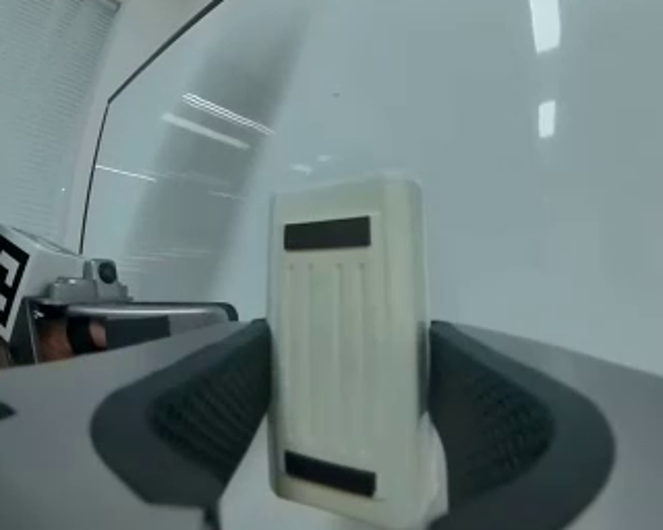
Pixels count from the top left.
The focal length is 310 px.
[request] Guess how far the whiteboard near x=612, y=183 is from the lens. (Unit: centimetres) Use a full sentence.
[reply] The distance from the camera to the whiteboard near x=612, y=183 is 14.6 cm.
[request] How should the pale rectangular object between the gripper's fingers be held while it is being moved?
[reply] Grip it firmly and evenly by its two long sides so it doesn't twist or slip.
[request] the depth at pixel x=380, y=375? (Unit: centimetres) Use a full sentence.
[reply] By my estimate, pixel x=380, y=375 is 11.1 cm from the camera.
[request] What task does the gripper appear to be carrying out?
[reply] It seems to be holding an eraser up to a whiteboard, probably to wipe it.
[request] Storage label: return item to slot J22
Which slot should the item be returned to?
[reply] Slot J22
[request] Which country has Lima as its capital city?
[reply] Peru
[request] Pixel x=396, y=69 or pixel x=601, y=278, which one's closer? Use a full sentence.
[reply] Looking at pixel x=601, y=278 and pixel x=396, y=69, the camera sits closer to pixel x=601, y=278.
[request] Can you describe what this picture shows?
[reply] Two dark gripper fingers hold a pale rectangular block with two black strips in front of a glossy white board that reflects ceiling lights.
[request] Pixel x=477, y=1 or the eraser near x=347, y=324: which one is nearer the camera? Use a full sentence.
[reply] In the comparison between pixel x=477, y=1 and the eraser near x=347, y=324, the closer to the camera is the eraser near x=347, y=324.
